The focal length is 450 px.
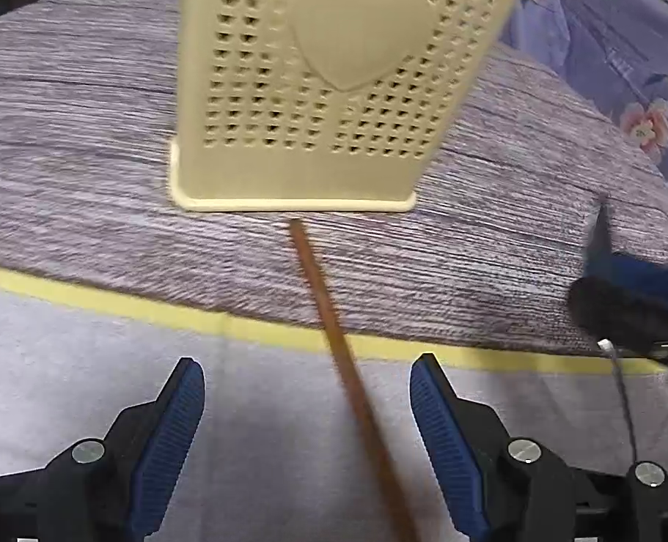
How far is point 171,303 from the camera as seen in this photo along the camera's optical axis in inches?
6.64

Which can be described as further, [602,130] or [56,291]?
[602,130]

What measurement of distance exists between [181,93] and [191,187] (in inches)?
1.94

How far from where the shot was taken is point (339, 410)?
159 mm

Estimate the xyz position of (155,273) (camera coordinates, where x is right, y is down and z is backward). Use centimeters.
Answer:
(-7.3, 0.2, -17.5)

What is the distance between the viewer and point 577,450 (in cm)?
17.1

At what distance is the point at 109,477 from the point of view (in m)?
0.070

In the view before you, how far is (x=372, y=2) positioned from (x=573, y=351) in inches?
7.53

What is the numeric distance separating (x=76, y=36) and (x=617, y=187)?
497mm

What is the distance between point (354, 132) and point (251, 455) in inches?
5.51

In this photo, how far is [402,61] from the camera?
0.553 feet

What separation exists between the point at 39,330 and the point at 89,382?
0.099 ft

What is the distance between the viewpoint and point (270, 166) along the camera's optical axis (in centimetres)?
19.9

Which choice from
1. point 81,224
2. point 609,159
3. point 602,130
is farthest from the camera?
point 602,130

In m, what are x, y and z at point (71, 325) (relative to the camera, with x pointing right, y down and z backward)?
(-0.099, 0.022, -0.149)

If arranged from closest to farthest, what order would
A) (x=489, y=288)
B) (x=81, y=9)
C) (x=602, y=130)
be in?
(x=489, y=288) < (x=81, y=9) < (x=602, y=130)

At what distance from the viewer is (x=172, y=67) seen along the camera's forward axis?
28.7 centimetres

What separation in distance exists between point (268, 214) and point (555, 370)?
0.528 ft

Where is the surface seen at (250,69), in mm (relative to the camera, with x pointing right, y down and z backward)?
(-31, -76, -156)

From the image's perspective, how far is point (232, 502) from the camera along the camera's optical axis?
0.419 feet

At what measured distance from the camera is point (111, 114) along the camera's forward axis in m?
0.235

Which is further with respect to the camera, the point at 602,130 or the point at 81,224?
the point at 602,130

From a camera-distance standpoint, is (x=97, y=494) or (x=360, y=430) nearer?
(x=97, y=494)
